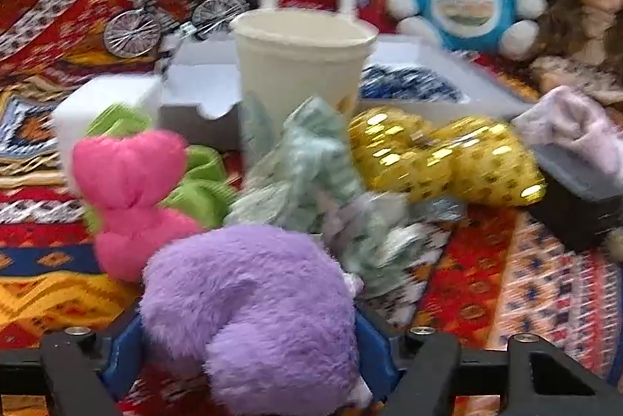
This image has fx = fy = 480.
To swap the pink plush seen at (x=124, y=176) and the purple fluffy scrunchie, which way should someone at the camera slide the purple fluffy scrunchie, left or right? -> Left
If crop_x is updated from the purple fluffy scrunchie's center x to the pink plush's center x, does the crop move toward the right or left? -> Left
